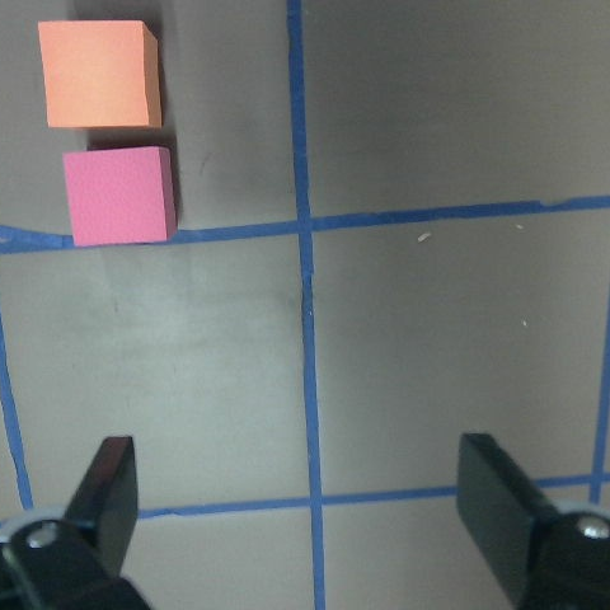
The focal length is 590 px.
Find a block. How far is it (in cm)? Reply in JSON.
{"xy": [99, 64], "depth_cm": 36.2}
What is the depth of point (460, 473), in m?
0.145
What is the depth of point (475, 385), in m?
0.472
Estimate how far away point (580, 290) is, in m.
0.453
